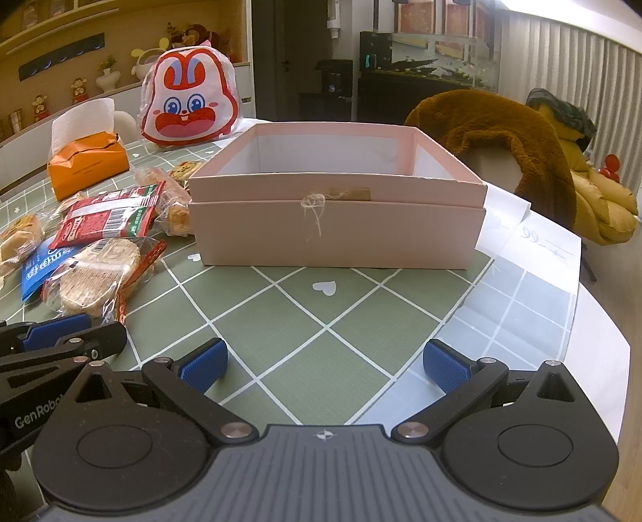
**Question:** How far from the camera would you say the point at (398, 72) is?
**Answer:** ~1.77 m

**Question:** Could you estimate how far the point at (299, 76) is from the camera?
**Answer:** ~2.43 m

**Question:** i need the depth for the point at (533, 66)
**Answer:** ~2.70 m

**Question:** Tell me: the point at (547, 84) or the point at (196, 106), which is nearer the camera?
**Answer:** the point at (196, 106)

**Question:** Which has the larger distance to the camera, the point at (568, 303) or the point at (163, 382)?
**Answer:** the point at (568, 303)

